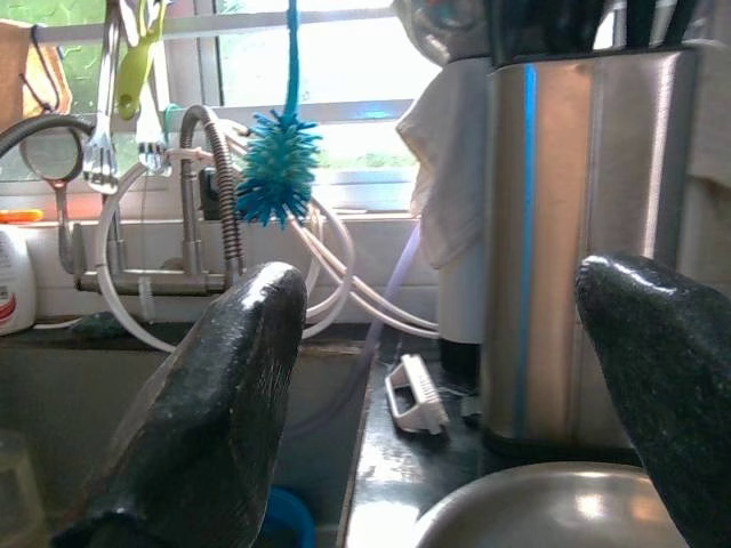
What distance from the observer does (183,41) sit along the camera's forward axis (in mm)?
557

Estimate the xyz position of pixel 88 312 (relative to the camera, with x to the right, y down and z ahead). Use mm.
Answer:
(-336, 57, 554)

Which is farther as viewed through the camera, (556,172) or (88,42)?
(88,42)

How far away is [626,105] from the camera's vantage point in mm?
239

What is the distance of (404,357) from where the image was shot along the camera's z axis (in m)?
0.373

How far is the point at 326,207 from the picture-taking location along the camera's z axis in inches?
14.38

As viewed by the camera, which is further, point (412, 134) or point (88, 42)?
point (88, 42)

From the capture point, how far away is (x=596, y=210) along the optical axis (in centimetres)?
24.8

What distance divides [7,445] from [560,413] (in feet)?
1.864

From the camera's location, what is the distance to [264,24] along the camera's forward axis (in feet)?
1.608

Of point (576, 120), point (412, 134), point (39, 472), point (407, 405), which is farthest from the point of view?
point (39, 472)

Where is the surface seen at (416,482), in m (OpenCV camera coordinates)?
(0.030, 0.122, 0.255)

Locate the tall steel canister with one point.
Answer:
(572,230)

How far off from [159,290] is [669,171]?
46.1 centimetres

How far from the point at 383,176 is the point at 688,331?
0.518 meters

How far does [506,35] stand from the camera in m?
0.276

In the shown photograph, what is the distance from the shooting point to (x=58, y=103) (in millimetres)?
558

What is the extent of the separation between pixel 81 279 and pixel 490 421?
0.456 meters
